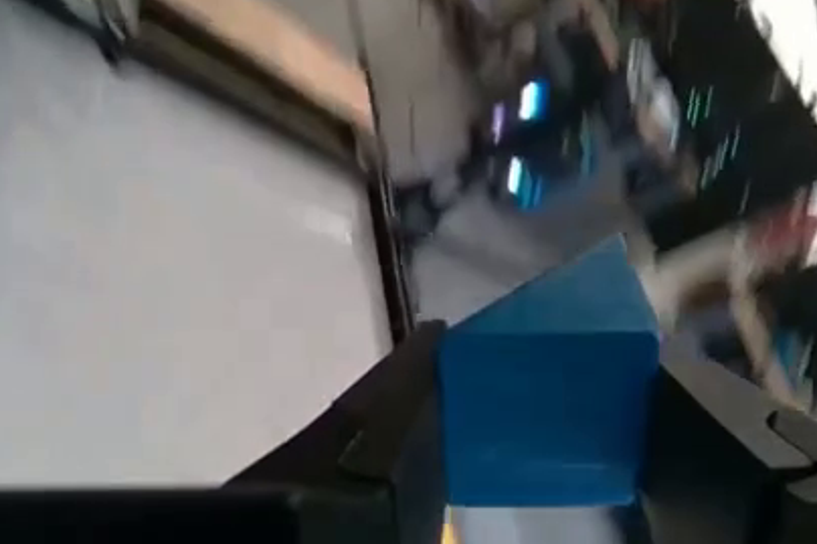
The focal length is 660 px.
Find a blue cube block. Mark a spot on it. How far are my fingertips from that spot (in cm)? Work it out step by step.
Where the fingertips would meet: pixel (526, 349), depth ≈ 10.9 cm
Blue cube block: pixel (547, 391), depth ≈ 8.7 cm
Forward = object depth − fingertip depth = 8.7 − 10.9 = -2.2 cm
Right of the fingertips ≈ 0.1 cm
Down from the fingertips ≈ 0.2 cm
Total distance = √(forward² + right² + down²) = √((-2.2)² + 0.1² + 0.2²) = 2.2 cm
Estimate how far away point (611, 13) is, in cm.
383.4
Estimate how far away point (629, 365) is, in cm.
8.5
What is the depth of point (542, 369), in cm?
8.6
